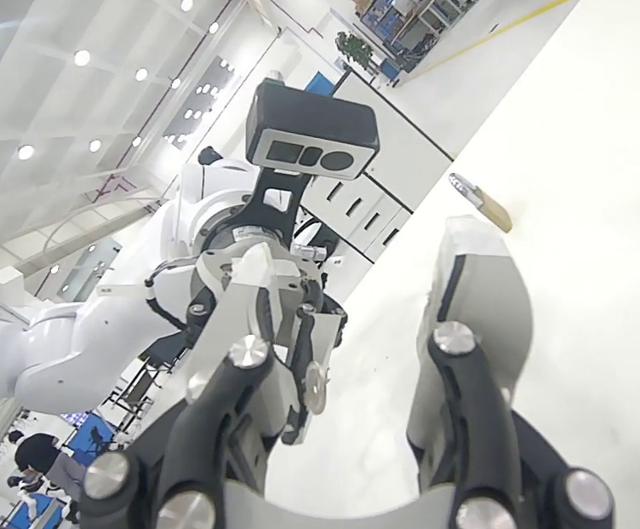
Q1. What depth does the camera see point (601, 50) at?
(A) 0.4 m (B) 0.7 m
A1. A

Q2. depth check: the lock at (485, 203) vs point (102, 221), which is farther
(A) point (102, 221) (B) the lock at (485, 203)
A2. A

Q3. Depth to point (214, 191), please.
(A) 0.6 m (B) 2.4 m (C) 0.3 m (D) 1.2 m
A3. C

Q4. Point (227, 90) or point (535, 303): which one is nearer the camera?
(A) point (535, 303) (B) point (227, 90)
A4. A

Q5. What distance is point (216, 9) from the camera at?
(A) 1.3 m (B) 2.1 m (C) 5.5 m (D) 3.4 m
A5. C

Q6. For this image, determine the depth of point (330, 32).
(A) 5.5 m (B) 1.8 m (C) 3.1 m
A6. A

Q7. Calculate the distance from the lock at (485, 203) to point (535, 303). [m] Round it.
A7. 0.1 m

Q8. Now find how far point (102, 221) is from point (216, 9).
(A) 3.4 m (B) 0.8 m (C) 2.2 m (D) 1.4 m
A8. A

